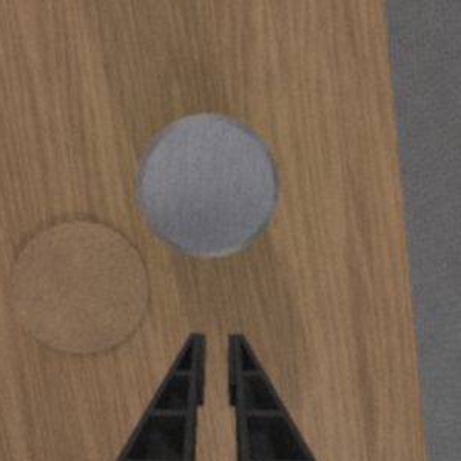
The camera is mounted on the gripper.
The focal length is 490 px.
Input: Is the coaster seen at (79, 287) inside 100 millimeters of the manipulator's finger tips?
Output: no
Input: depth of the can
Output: about 245 millimeters
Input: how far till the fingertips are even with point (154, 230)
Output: about 99 millimeters
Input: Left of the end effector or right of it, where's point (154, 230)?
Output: left
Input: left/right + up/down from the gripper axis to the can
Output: left: 5 millimeters, up: 12 millimeters
